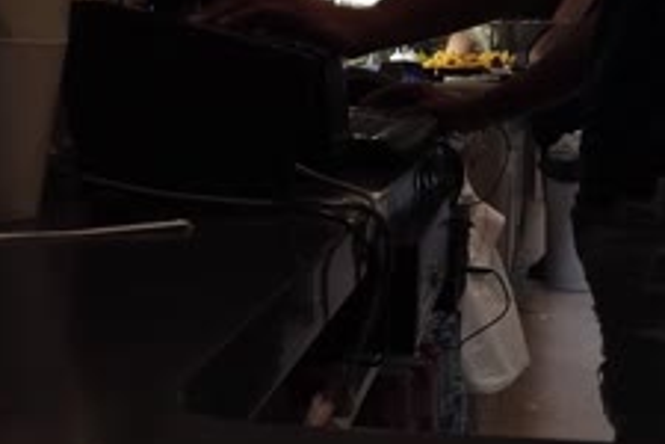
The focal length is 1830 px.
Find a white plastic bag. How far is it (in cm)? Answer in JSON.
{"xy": [489, 312], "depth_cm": 441.0}
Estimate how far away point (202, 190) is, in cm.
258.0
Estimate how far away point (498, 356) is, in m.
4.353
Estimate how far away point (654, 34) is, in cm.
273.0
